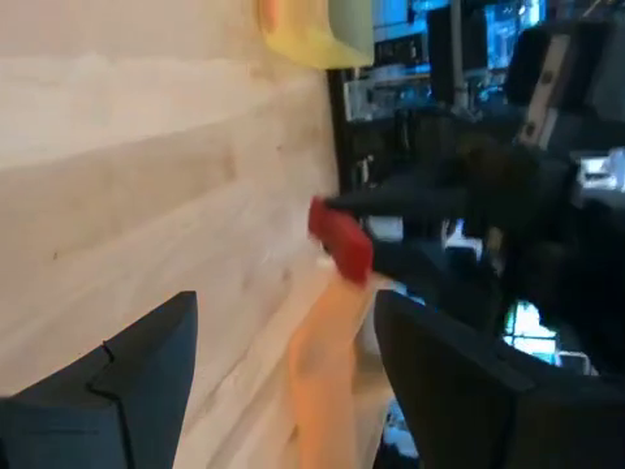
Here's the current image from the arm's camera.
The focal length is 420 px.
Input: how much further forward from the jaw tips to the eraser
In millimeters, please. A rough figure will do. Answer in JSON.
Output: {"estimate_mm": 61}
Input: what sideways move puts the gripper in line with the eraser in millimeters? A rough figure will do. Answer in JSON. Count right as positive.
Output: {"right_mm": 26}
